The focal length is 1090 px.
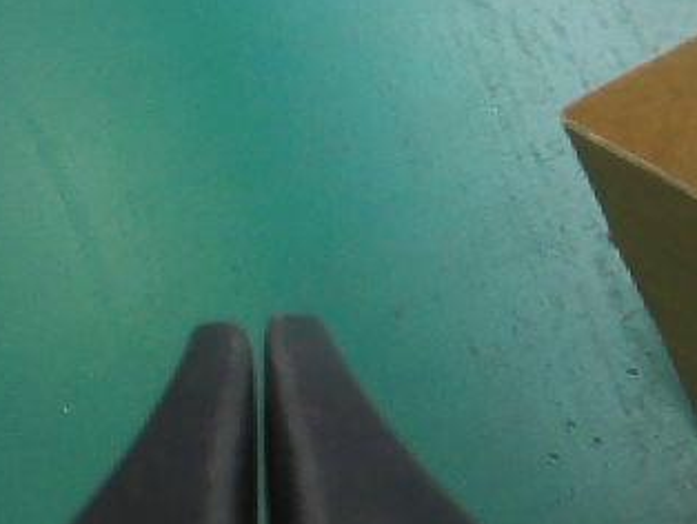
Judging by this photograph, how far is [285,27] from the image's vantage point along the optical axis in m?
0.53

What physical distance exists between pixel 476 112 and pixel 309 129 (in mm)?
77

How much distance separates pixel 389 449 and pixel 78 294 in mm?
448

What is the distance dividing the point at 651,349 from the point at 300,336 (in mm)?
348

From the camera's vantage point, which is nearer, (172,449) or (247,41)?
(172,449)

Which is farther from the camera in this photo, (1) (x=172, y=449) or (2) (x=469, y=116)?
(2) (x=469, y=116)

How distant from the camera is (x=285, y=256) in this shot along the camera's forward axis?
494 millimetres

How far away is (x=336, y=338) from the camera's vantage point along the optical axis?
477 mm

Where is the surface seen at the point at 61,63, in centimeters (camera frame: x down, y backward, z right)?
(-10.4, -56.2, -15.1)

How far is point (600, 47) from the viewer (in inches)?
18.75

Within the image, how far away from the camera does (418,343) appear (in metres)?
0.47

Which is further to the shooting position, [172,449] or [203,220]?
[203,220]

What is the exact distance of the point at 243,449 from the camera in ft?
0.32

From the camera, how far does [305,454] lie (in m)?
0.09

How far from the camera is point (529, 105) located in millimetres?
479

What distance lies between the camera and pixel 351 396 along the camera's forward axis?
101 millimetres

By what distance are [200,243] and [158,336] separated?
0.05 meters

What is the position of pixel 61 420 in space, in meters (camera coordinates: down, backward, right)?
(0.072, -0.505, -0.131)

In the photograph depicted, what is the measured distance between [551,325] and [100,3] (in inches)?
11.33

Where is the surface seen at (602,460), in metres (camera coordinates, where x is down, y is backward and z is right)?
(0.072, -0.435, 0.093)

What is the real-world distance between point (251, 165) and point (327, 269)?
6.5 centimetres
